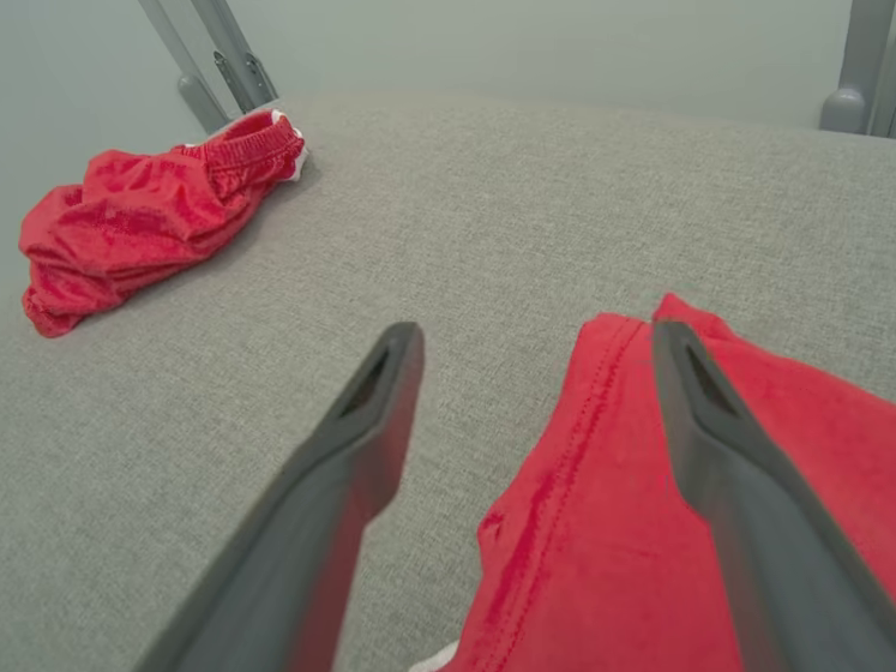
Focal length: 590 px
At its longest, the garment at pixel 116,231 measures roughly 187 mm.
